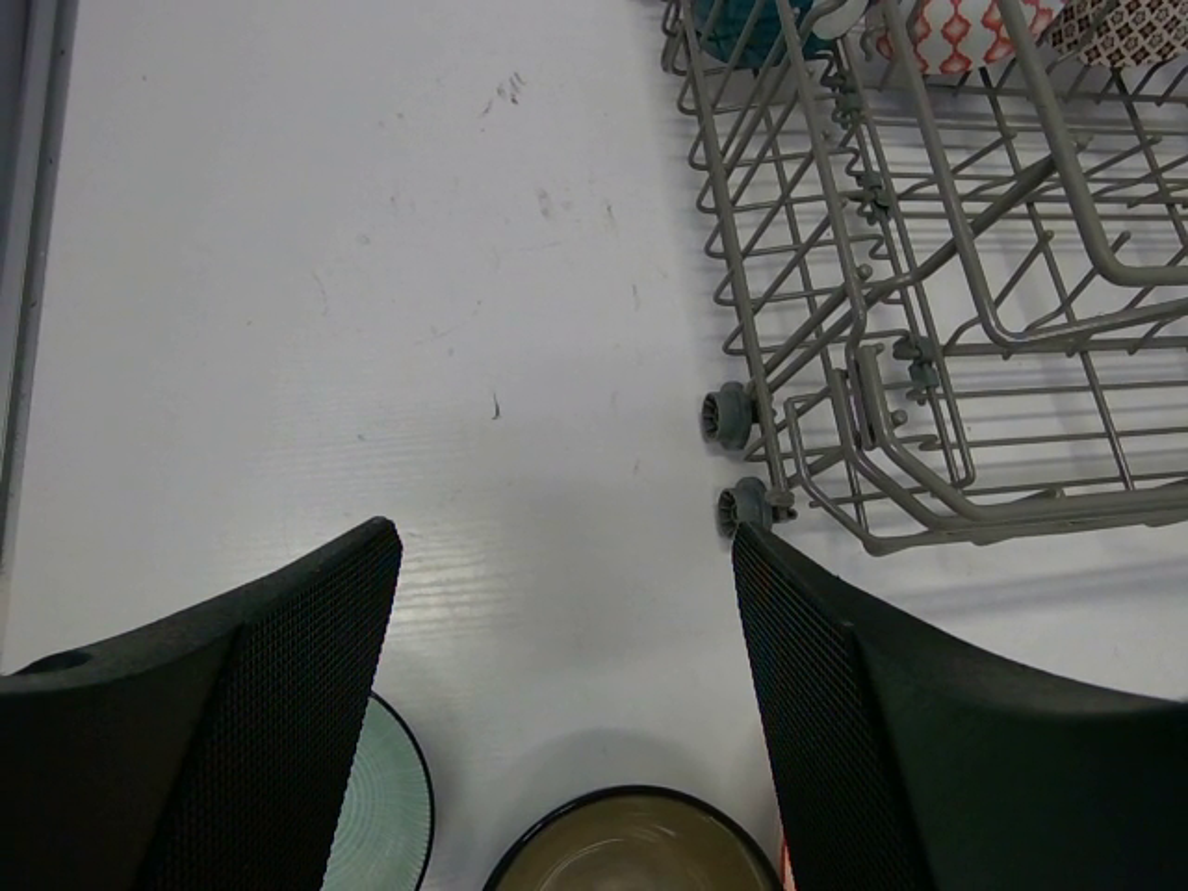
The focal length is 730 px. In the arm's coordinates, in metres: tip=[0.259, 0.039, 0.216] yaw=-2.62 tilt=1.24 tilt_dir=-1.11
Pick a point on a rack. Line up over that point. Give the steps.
Rack: at (951, 251)
Spot straight below the gripper: (504, 641)
Error right in the picture ≈ 0.121 m
Error up in the picture ≈ 0.101 m
Picture right, in the arm's axes = (cos(yaw), sin(yaw)) = (cos(-2.62), sin(-2.62)) = (-0.867, -0.498)
Picture up, in the arm's axes = (-sin(yaw), cos(yaw)) = (0.498, -0.867)
Move = error right × picture right + error up × picture up = 0.121 × (-0.867, -0.498) + 0.101 × (0.498, -0.867) = (-0.055, -0.148) m
New position = tip + move = (0.259, 0.039) + (-0.055, -0.148) = (0.204, -0.109) m
Length of the move = √((-0.055)² + (-0.148)²) = 0.158 m
Lined up before moving (within 0.02 m)? 0.158 ≥ 0.02, so no
